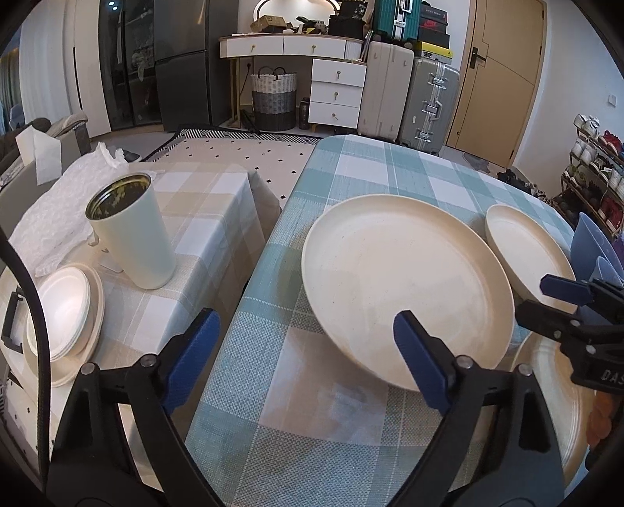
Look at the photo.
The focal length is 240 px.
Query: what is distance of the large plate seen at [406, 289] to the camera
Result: Maybe 231mm.
